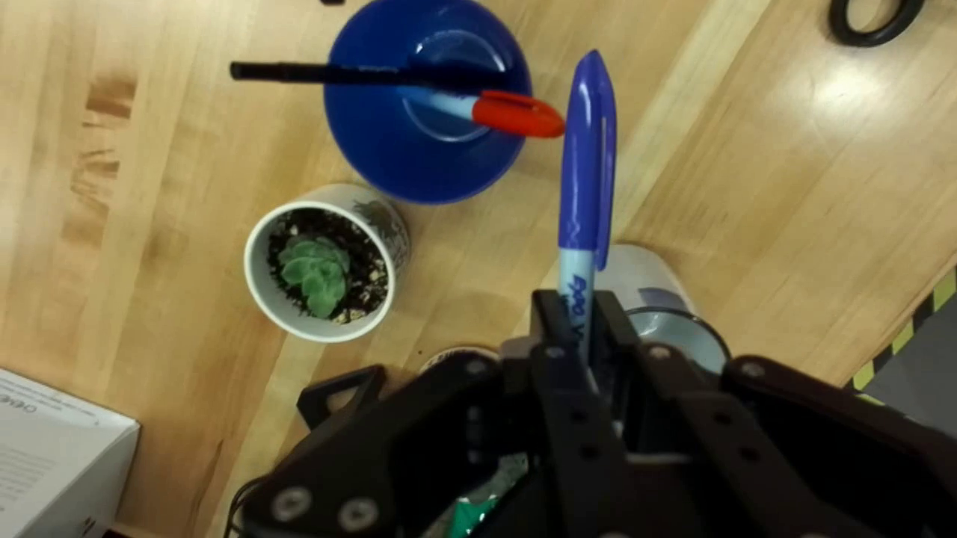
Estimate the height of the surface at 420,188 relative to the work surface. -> 8.9 cm.
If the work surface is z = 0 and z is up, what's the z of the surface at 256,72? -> 12.7 cm.
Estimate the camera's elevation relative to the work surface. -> 31.2 cm.
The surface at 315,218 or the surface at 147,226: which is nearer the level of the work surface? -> The surface at 147,226.
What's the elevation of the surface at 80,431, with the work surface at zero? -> 2.0 cm.
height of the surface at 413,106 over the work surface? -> 4.6 cm.
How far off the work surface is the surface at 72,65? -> 0.0 cm.
